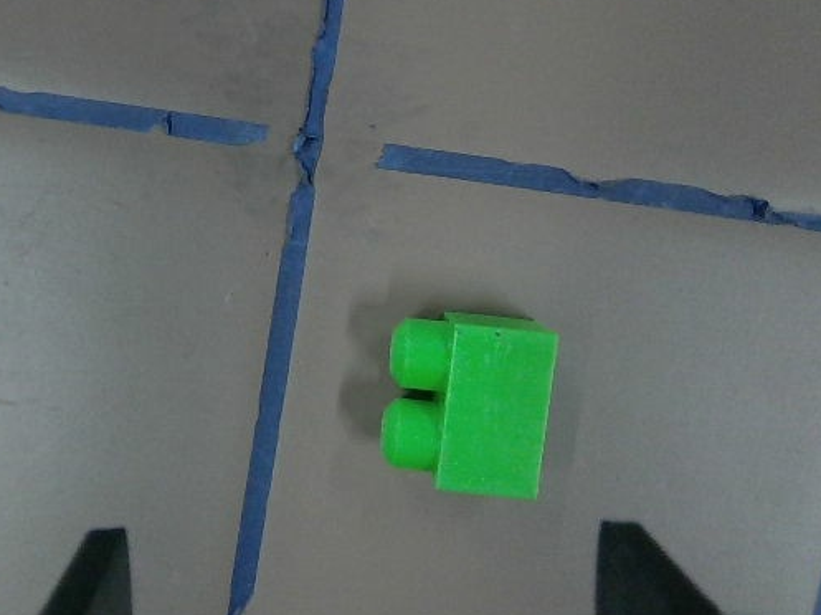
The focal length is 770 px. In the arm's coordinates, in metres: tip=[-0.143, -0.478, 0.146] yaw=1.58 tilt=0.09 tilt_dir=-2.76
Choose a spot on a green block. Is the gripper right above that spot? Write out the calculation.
Green block: at (476, 432)
Where the gripper would land: (344, 394)
Offset right in the picture ≈ 0.047 m
Offset up in the picture ≈ -0.007 m
Picture right, in the arm's axes = (cos(yaw), sin(yaw)) = (cos(1.58), sin(1.58)) = (-0.009, 1.000)
Picture up, in the arm's axes = (-sin(yaw), cos(yaw)) = (-1.000, -0.009)
Move = offset right × picture right + offset up × picture up = 0.047 × (-0.009, 1.000) + (-0.007) × (-1.000, -0.009) = (0.007, 0.047) m
Target = tip + move = (-0.143, -0.478) + (0.007, 0.047) = (-0.136, -0.431) m
Length of the move = √(0.007² + 0.047²) = 0.048 m
Lined up (within 0.02 m)? 0.048 ≥ 0.02, so no
